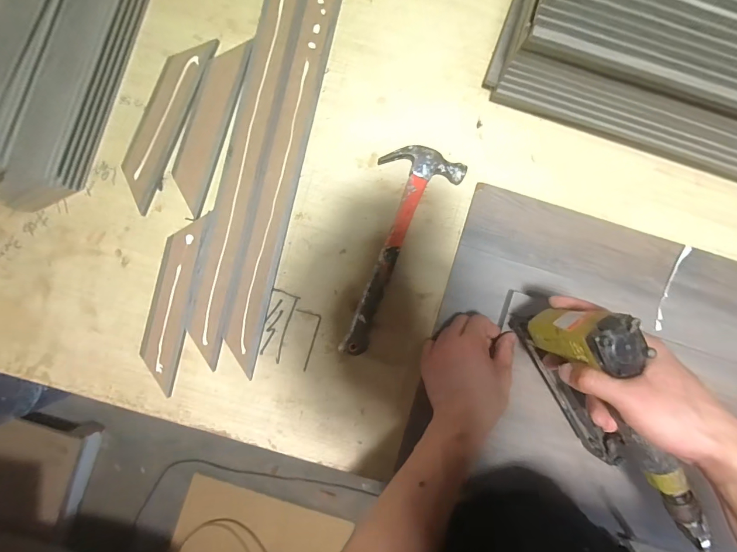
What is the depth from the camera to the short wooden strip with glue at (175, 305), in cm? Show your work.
Opposite edges: (208, 212), (166, 396)
Real span parallel to the image plane ≈ 22.8 cm
Span in pixels = √((208 − 166)² + (396 − 212)²) = 189 px
Focal length ≈ 360 px
Depth = focal length × real span ÷ span in pixels = 360 × 22.8 ÷ 189 = 43.4 cm
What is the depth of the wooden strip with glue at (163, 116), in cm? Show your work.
Opposite edges: (214, 39), (141, 215)
Real span parallel to the image plane ≈ 23.0 cm
Span in pixels = √((214 − 141)² + (215 − 39)²) = 191 px
Depth = focal length × real span ÷ span in pixels = 360 × 23.0 ÷ 191 = 43.4 cm
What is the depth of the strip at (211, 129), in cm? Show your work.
Opposite edges: (246, 41), (191, 215)
Real span parallel to the image plane ≈ 22.2 cm
Span in pixels = √((246 − 191)² + (215 − 41)²) = 182 px
Depth = focal length × real span ÷ span in pixels = 360 × 22.2 ÷ 182 = 43.9 cm
